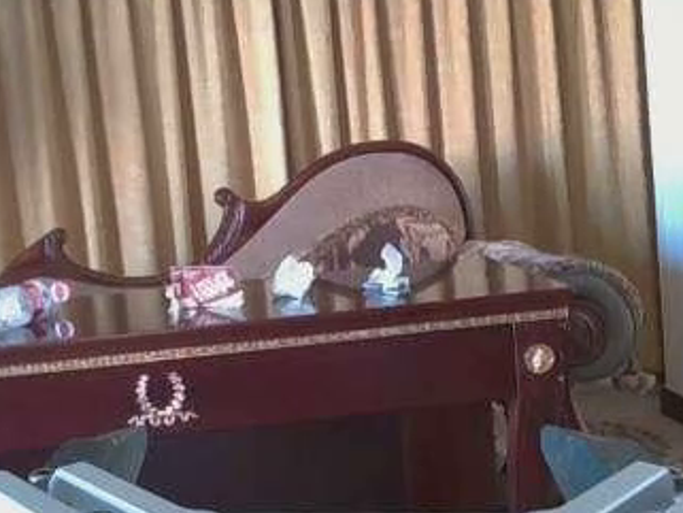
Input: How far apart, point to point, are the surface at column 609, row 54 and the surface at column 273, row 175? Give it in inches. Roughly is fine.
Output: Taking depth into account, the surface at column 609, row 54 and the surface at column 273, row 175 are 57in apart.
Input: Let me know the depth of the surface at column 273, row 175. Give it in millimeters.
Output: The surface at column 273, row 175 lies at roughly 3237mm from the camera.
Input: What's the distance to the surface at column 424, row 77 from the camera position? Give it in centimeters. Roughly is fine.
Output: The distance between the lens and the surface at column 424, row 77 is 335cm.
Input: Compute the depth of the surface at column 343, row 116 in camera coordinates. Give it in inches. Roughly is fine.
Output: Looking through the camera, the surface at column 343, row 116 is about 131in away.
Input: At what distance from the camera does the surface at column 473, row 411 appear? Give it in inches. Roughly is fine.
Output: In this image, the depth of the surface at column 473, row 411 is roughly 65in.
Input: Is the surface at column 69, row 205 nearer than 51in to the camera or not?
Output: No
